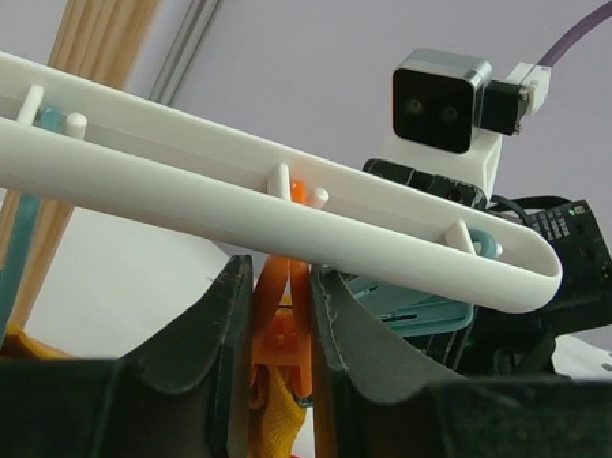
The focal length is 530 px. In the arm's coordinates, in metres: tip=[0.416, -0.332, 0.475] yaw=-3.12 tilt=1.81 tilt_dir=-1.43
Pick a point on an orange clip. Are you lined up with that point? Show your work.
Orange clip: at (277, 344)
Going straight down, the gripper lands at: (280, 269)
Gap right in the image ~ 0.004 m
Gap up in the image ~ -0.018 m
Image right, in the arm's axes = (cos(yaw), sin(yaw)) = (cos(-3.12), sin(-3.12)) = (-1.000, -0.022)
Image up, in the arm's axes = (-sin(yaw), cos(yaw)) = (0.022, -1.000)
Move = gap right * image right + gap up * image up = 0.004 * (-1.000, -0.022) + (-0.018) * (0.022, -1.000) = (-0.004, 0.018) m
Goal = tip + move = (0.416, -0.332) + (-0.004, 0.018) = (0.412, -0.314) m
Distance to move = sqrt((-0.004)**2 + 0.018**2) = 0.018 m
Lined up (within 0.02 m)? 0.018 < 0.02, so yes
